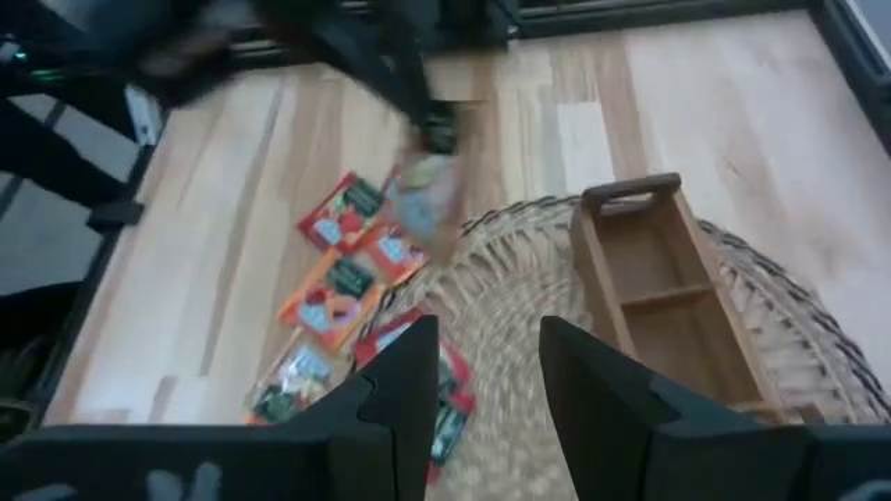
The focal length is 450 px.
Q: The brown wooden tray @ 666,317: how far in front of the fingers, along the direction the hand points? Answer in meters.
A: about 0.197 meters
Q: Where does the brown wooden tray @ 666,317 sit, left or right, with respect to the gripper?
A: right
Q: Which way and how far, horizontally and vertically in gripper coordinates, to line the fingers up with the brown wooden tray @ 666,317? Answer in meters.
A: 0.150 meters to the right and 0.105 meters down
